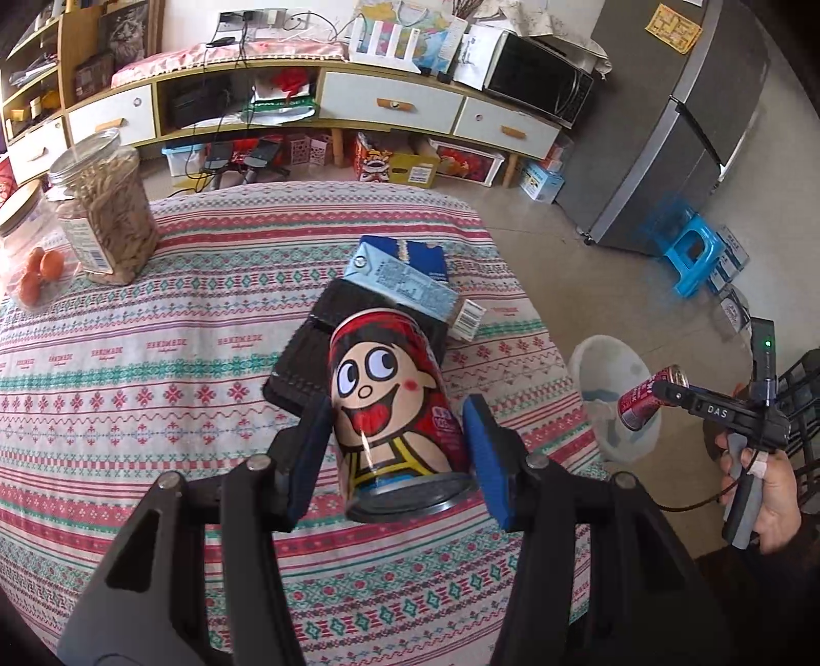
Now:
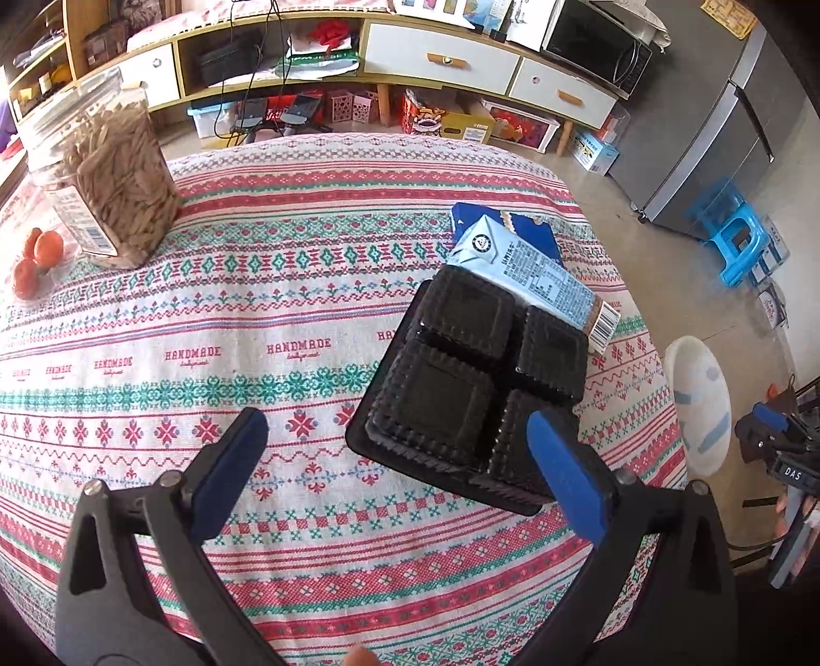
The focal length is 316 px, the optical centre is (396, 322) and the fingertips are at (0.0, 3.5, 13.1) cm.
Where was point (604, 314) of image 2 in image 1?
[468, 309]
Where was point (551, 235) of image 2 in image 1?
[441, 255]
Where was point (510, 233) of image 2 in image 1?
[388, 254]
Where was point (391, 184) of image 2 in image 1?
[317, 224]
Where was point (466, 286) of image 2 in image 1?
[348, 291]
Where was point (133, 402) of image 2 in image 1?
[121, 378]
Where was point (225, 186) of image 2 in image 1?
[193, 226]
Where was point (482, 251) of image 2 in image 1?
[360, 267]
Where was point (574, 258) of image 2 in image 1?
[469, 274]
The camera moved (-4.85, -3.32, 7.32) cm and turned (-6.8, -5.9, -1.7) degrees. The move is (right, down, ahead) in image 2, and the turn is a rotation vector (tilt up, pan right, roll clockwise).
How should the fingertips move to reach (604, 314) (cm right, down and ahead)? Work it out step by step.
Match in image 1: (468, 309)
Lens distortion: too large to triangulate
Depth ≈ 17.0 cm
Right of the camera ≈ 13.3 cm
Down from the camera ≈ -0.5 cm
From the fingertips = (right, down, depth) - fingertips = (13.3, -0.5, 17.0) - (0.0, 3.5, 13.1) = (13.3, -4.0, 3.9) cm
Between the fingers? no
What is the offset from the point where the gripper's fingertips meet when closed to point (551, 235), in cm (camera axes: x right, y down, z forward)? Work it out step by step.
Match in image 1: (441, 255)
Lens distortion: too large to triangulate
Depth ≈ 24.1 cm
Right of the camera ≈ 13.4 cm
Down from the camera ≈ -7.5 cm
From the fingertips = (right, down, depth) - fingertips = (13.4, -7.5, 24.1) - (0.0, 3.5, 13.1) = (13.4, -11.0, 11.0) cm
Between the fingers? no
